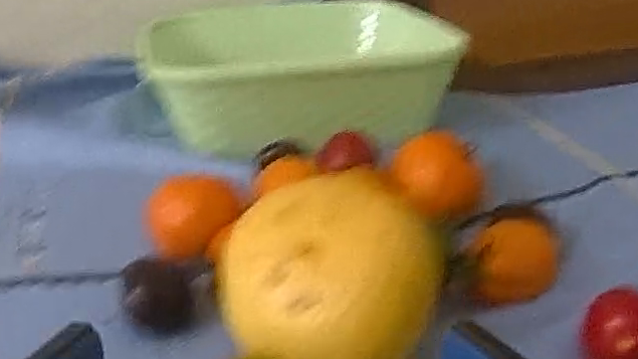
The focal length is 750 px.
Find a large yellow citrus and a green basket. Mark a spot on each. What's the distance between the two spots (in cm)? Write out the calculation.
Large yellow citrus: pixel (334, 268), depth ~ 21.0 cm
Green basket: pixel (239, 77), depth ~ 35.9 cm
Gap in the image plane ~ 7.9 cm
Depth gap = 35.9 - 21.0 = 14.9 cm
Distance = sqrt(gap in the image plane**2 + depth gap**2) = sqrt(7.9**2 + 14.9**2) = 16.9 cm
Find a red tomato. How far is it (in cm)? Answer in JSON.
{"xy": [618, 323], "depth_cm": 21.9}
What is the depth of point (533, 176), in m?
0.37
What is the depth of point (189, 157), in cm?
38.8
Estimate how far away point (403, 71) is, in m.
0.38
